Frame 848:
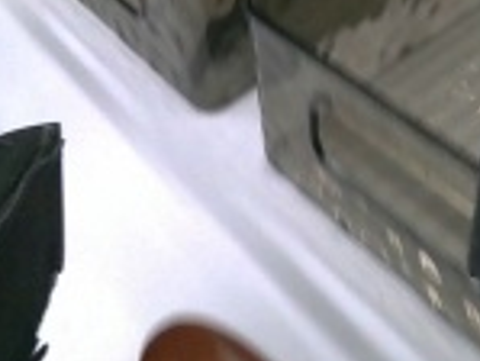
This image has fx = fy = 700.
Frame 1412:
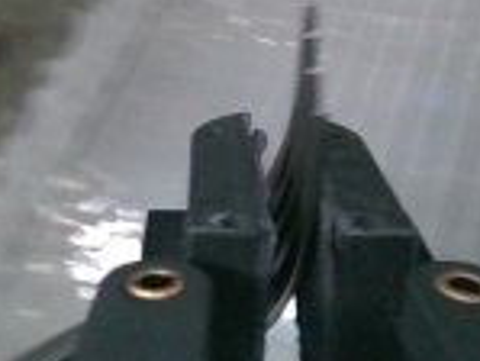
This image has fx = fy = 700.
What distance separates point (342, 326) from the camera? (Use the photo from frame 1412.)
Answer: About 3.0 in from the camera.
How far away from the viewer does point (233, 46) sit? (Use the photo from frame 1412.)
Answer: Looks like 10.3 in.
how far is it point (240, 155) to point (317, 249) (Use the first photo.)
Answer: Roughly 2.0 in in a straight line.
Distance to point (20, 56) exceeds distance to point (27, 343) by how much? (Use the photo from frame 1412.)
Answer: I'd say 2.4 in.
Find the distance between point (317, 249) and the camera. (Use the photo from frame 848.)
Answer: Roughly 9.7 in.
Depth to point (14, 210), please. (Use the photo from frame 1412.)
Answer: 9.6 in.
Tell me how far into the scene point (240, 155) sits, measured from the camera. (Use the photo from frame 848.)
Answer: Around 10.8 in.
